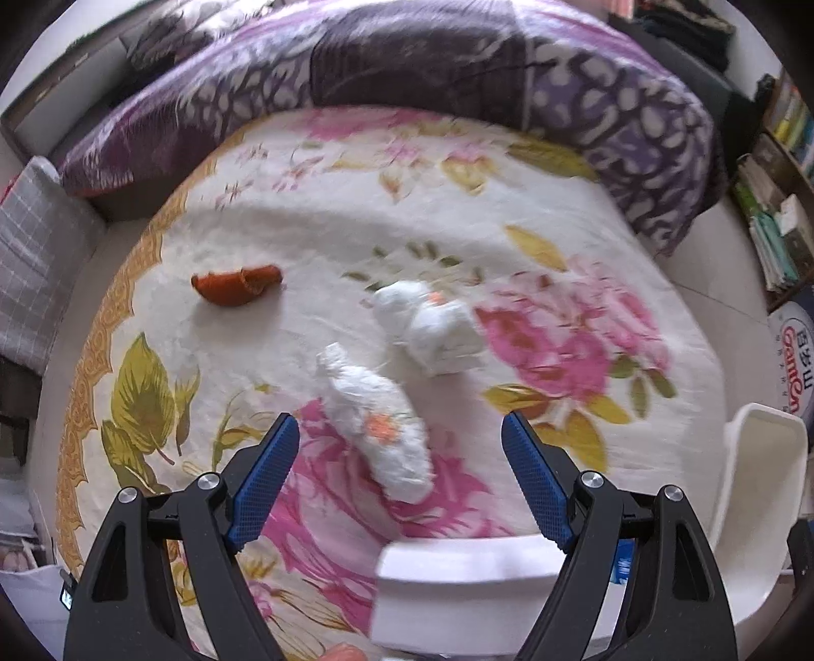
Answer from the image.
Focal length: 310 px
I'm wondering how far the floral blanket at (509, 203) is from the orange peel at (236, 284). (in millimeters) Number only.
204
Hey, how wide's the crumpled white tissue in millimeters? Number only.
35
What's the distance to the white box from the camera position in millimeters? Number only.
101
